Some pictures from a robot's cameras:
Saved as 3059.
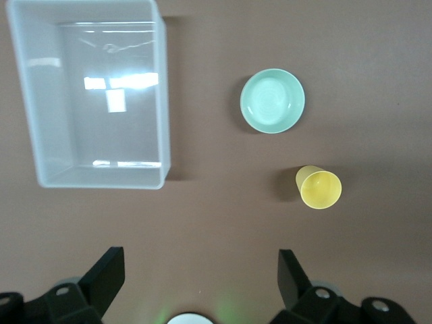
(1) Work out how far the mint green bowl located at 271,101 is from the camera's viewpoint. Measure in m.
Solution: 0.535
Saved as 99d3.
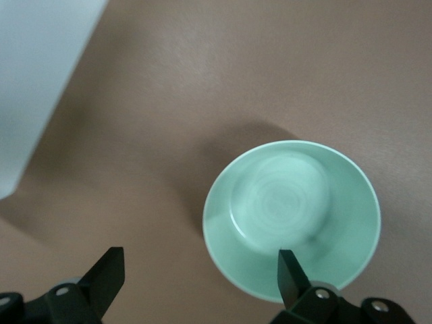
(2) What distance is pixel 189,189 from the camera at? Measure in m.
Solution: 0.233
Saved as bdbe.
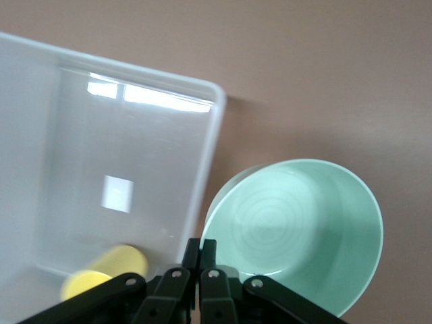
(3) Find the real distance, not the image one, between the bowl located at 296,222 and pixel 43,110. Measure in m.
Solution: 0.337
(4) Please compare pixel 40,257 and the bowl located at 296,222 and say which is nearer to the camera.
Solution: bowl located at 296,222
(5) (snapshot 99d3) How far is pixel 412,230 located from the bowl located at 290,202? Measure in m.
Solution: 0.106
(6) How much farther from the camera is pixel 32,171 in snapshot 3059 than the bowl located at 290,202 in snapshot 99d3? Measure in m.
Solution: 0.372
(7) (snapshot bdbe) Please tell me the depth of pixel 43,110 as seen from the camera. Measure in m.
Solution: 0.335
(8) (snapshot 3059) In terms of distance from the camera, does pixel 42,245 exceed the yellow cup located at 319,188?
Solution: Yes.
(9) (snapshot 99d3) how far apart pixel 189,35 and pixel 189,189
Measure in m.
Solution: 0.127
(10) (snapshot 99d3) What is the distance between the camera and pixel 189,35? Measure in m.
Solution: 0.207
